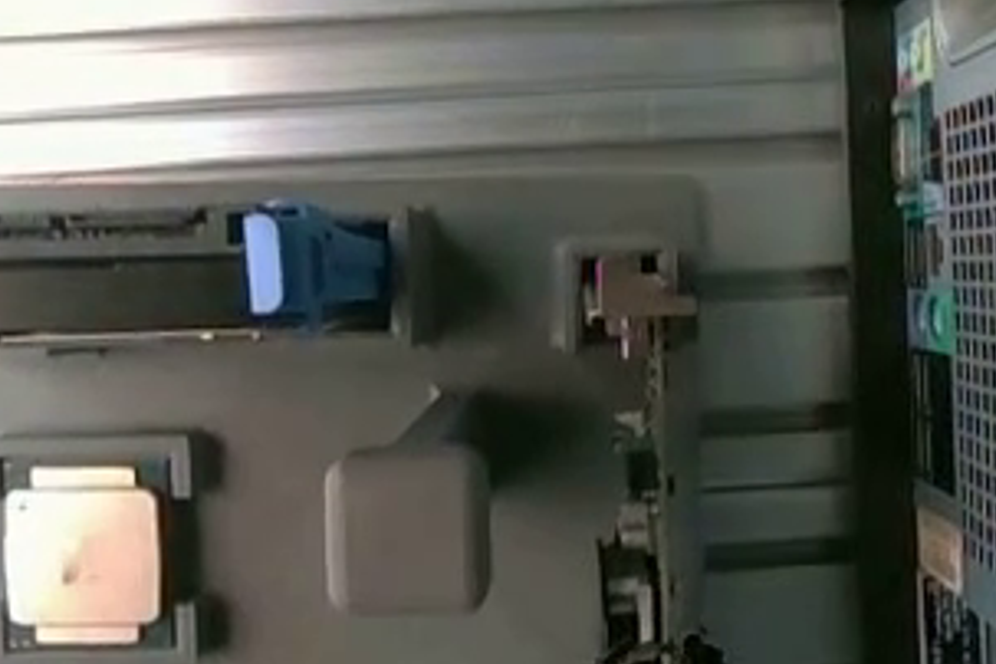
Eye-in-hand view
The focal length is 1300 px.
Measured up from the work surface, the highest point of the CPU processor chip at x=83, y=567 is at 2.4 centimeters.
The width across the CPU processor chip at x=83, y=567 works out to 4.2 centimeters.
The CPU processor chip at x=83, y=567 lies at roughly 35.6 centimeters from the camera.
